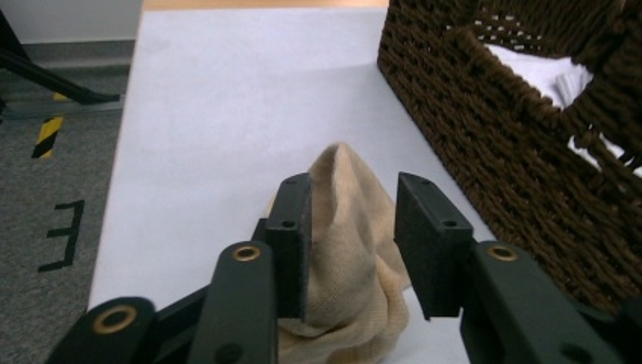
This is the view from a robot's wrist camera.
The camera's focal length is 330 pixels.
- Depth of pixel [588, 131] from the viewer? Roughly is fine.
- 13 cm.
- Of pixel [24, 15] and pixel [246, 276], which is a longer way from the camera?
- Pixel [24, 15].
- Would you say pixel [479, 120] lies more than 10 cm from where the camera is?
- Yes.
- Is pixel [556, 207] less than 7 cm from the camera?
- No.
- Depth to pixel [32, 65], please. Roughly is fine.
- 102 cm.
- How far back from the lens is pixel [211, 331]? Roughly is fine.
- 5 cm.
